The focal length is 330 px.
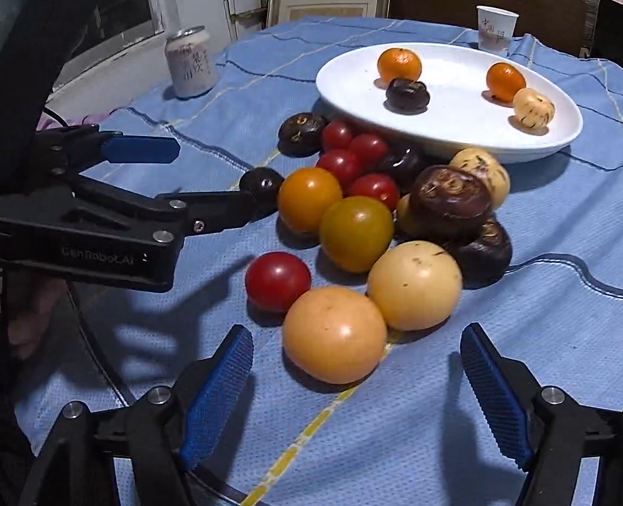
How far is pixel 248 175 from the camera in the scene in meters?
0.210

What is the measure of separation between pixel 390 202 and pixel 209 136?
0.677 feet

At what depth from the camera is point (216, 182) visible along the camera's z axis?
0.246 meters

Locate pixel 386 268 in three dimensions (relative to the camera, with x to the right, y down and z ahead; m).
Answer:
(0.032, 0.007, 0.140)

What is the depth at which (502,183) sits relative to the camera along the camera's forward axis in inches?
6.40

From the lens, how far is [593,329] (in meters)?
0.124

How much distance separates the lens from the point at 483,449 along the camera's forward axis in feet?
0.338

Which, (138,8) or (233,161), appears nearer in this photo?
(233,161)

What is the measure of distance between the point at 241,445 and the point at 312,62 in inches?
18.00

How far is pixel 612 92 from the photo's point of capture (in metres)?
0.329

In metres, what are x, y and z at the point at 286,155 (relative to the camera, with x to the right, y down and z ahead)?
(-0.022, -0.078, 0.259)

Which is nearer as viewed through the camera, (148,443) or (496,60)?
(148,443)

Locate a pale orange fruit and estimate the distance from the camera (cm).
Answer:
(335,333), 12.3 cm

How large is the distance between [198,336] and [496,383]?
136 millimetres

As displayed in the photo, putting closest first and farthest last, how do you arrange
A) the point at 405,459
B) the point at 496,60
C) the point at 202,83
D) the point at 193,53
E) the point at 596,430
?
the point at 596,430 → the point at 405,459 → the point at 496,60 → the point at 193,53 → the point at 202,83

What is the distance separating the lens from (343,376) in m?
0.122

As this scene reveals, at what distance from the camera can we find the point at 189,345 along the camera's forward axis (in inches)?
6.13

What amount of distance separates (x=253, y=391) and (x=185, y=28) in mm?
1575
